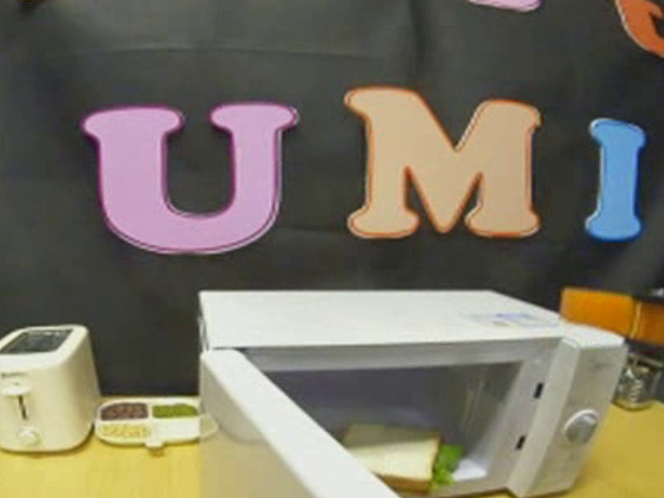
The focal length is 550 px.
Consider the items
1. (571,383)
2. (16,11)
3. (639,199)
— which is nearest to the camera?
(571,383)

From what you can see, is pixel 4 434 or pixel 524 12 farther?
pixel 524 12

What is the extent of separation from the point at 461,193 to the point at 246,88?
0.371 m

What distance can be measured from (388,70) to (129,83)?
392mm

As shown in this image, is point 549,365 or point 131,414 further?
point 131,414

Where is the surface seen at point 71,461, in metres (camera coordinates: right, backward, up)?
(-0.318, -0.568, -0.301)

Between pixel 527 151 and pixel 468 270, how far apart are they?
0.806ft

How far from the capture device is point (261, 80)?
2.534ft

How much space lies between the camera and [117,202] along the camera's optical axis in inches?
29.15

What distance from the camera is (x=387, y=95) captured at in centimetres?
78.9

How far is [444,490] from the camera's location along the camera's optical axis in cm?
50.9

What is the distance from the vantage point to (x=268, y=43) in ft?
2.514

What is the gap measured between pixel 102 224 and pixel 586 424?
27.21 inches

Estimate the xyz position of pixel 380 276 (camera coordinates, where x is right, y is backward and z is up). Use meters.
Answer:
(0.076, -0.839, -0.047)

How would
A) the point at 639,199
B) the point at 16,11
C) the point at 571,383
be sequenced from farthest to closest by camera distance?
1. the point at 639,199
2. the point at 16,11
3. the point at 571,383

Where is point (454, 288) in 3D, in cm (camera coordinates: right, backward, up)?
(20.2, -86.5, -6.8)

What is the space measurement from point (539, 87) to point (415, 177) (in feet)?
0.983

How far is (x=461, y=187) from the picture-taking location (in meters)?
0.834

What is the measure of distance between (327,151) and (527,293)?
431mm

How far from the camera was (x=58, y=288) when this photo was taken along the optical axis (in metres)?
0.730

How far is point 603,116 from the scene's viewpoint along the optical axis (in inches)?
34.35

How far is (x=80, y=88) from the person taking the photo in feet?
2.303

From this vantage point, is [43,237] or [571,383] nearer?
[571,383]
